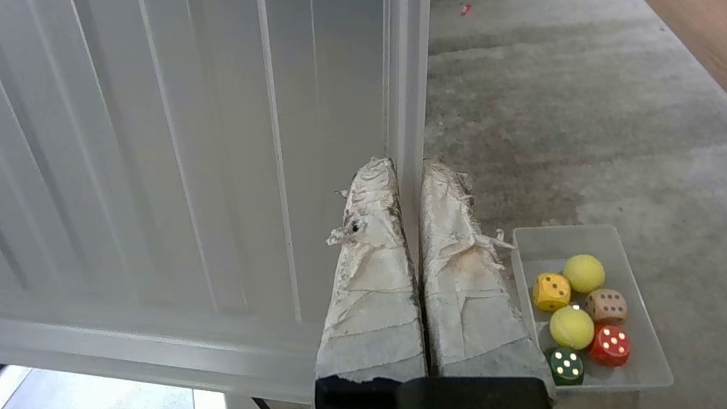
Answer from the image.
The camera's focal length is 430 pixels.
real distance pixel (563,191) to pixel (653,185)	7.3 in
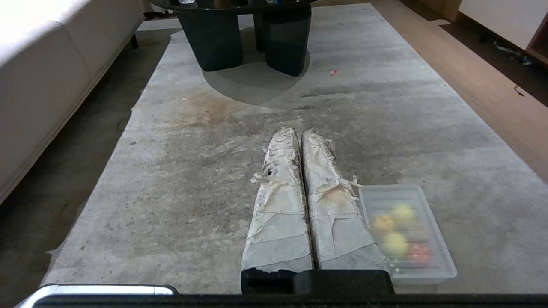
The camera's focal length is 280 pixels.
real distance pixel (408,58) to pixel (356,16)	26.6 in
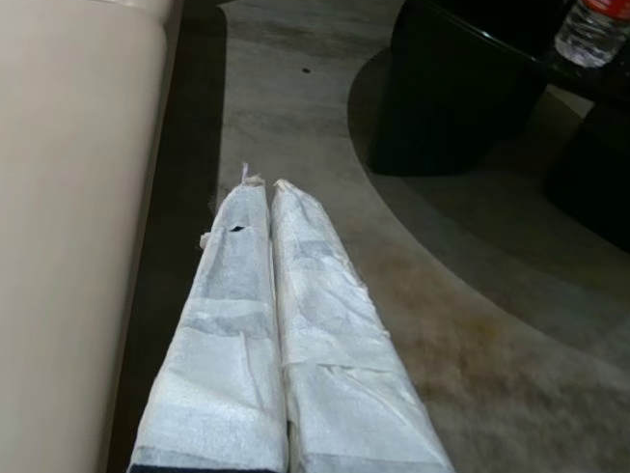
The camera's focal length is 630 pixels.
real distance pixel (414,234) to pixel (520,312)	8.4 in
